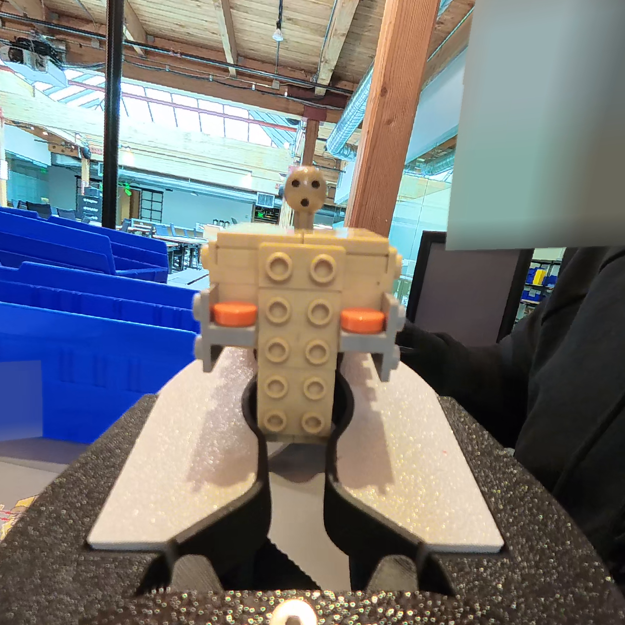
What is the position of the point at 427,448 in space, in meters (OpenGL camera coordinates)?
(0.024, -0.029, -0.077)

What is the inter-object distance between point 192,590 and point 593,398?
1.039ft

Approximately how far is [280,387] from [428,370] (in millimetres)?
348

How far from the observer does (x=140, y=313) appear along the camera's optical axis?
0.45 meters

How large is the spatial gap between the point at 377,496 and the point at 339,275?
0.134 feet

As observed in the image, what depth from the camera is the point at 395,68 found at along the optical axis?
1656 mm

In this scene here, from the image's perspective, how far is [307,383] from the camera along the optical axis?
78 millimetres

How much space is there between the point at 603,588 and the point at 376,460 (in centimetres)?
3.8

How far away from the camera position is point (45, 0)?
201.04 inches

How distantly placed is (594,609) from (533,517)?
0.57 inches

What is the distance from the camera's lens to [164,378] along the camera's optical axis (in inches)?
10.37

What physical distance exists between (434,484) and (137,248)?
2.709 ft

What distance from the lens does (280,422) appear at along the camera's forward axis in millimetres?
81

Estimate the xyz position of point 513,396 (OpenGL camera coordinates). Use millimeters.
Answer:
(217, -96, -420)

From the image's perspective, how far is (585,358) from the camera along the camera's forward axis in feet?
0.98

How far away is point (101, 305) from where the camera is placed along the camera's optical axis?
0.45 metres

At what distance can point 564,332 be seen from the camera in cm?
34.3

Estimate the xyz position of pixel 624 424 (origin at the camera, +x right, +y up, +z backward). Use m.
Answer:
(0.200, -0.075, -0.249)
